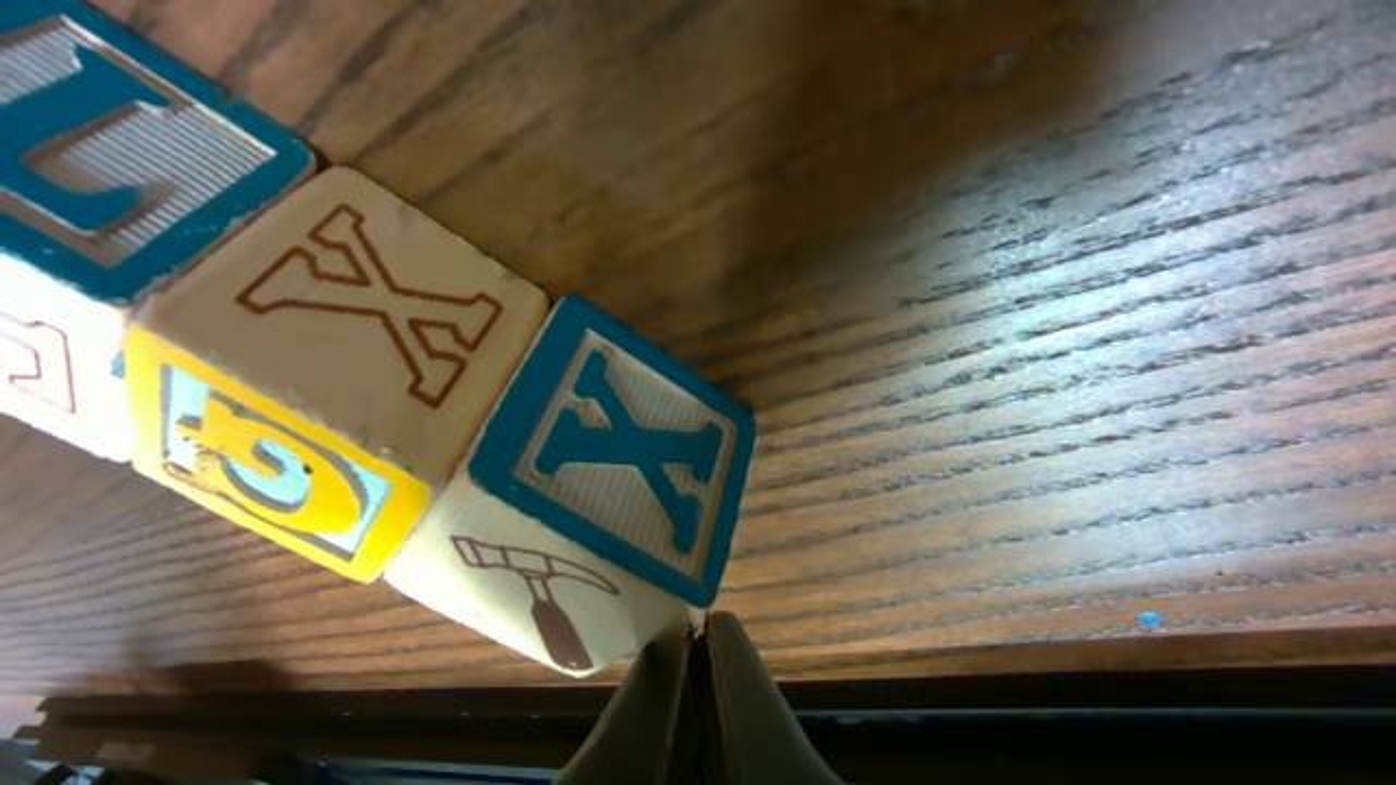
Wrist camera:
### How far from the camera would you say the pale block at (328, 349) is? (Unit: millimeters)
The depth of the pale block at (328, 349) is 68 mm.

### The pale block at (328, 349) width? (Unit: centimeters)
The pale block at (328, 349) is roughly 3.0 cm across.

